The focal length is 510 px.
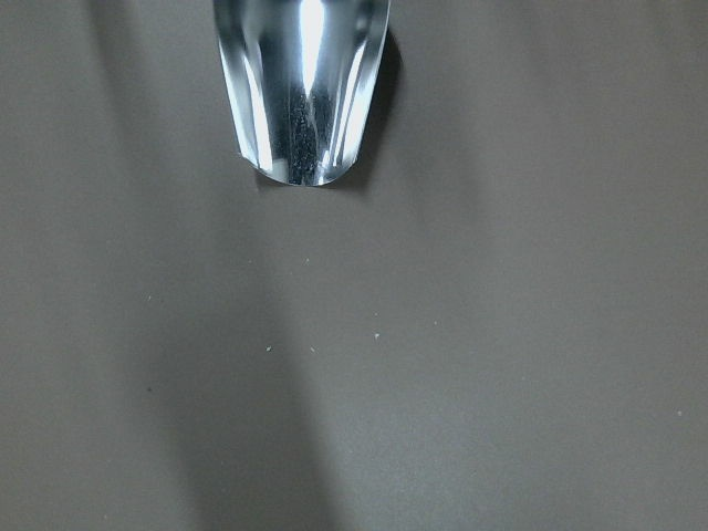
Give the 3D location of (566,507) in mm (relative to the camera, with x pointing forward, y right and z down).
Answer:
(322, 133, 154)

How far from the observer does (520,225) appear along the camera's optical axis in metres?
0.319

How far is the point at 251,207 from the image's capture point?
12.71 inches

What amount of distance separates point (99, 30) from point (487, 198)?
0.267m

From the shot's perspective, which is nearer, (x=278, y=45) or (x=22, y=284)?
(x=278, y=45)

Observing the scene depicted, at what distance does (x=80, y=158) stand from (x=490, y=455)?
32.0 cm

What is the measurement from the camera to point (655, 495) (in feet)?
1.051

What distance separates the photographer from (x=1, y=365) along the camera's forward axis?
328 millimetres

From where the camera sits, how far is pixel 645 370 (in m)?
0.319

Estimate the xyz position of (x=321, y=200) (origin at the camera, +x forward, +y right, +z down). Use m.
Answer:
(0.322, -0.021, -0.040)

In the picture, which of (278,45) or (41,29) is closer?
(278,45)

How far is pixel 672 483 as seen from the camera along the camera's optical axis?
32.0cm

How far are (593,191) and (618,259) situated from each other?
0.045m

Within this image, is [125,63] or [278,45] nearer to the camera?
[278,45]

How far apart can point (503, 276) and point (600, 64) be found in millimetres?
143

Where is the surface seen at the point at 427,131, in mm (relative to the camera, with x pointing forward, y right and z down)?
(319, 45, -83)

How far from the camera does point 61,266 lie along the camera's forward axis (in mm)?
326

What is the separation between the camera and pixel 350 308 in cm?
32.3

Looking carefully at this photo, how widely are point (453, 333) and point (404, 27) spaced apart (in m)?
0.194

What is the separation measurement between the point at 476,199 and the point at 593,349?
0.119m

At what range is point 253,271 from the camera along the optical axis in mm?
324
